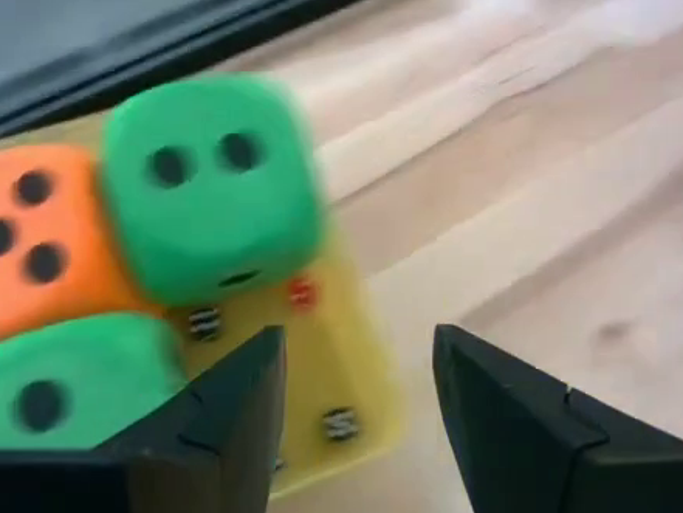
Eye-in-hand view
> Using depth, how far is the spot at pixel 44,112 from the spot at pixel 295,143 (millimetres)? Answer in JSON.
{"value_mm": 193}
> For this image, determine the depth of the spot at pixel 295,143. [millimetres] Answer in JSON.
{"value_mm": 198}
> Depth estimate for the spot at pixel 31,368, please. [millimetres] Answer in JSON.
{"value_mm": 159}
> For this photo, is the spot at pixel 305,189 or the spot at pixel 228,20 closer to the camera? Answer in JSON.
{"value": "spot at pixel 305,189"}
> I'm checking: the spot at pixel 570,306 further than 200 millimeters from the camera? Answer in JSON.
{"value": true}
